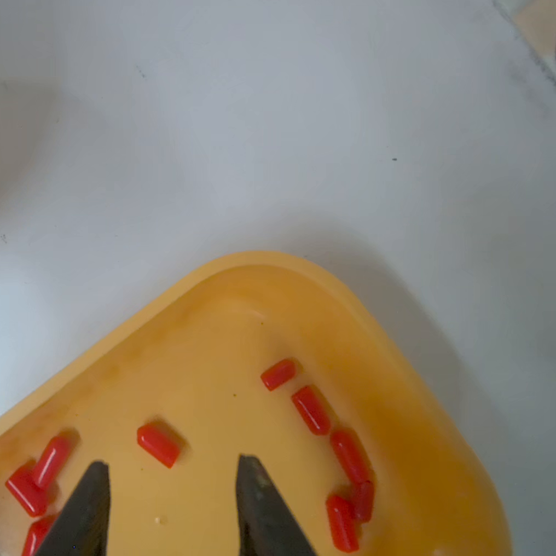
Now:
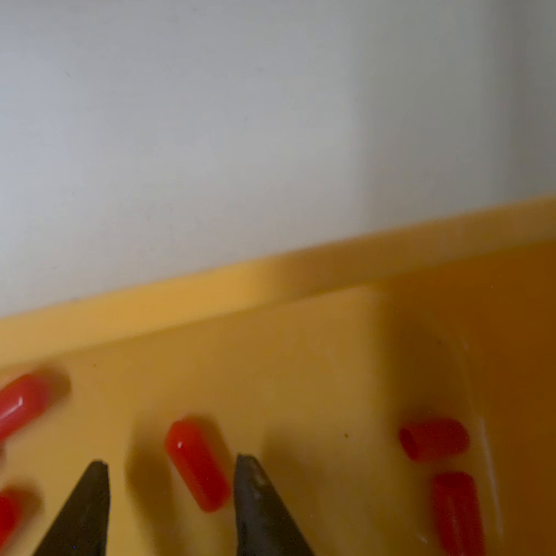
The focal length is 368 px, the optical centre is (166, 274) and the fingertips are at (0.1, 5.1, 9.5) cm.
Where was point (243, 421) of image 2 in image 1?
[177, 410]
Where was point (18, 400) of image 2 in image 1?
[53, 451]
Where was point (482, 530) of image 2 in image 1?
[334, 412]
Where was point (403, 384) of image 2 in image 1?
[251, 351]
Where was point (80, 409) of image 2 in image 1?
[87, 444]
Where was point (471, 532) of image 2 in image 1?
[324, 415]
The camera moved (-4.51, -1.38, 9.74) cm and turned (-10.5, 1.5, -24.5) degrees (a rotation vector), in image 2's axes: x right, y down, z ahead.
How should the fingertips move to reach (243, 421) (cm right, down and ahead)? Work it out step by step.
Same point in image 1: (177, 410)
Lens distortion: small
With the camera's turn undone = (177, 410) rotated by (10.5, -1.5, 24.5) degrees = (126, 330)
Parallax in x = 126 − 243 = -117 px
Pixels from centre = 126 − 166 = -40 px
Depth = (focal length × move right − pixels from centre × move ahead) ÷ parallax = (368 × (-4.51) − (-40) × 9.74) ÷ (-117) = (-1659.68 − (-389.6)) ÷ (-117) = -1270.08 ÷ (-117) = 10.9 cm
Right of the camera ≈ 2.3 cm
Down from the camera ≈ 4.1 cm
Offset = (right, down, depth) − fingertips = (2.3, 4.1, 10.9) − (0.1, 5.1, 9.5) = (2.2, -1.0, 1.4) cm
Between the fingers? no
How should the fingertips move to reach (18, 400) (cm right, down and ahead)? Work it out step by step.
Same point in image 1: (53, 451)
Lens distortion: small, but non-square pixels can throw off triangulation
Depth ≈ 10.3 cm
Right of the camera ≈ -4.1 cm
Down from the camera ≈ 3.3 cm
Offset = (right, down, depth) − fingertips = (-4.1, 3.3, 10.3) − (0.1, 5.1, 9.5) = (-4.2, -1.8, 0.8) cm
Between the fingers? maybe
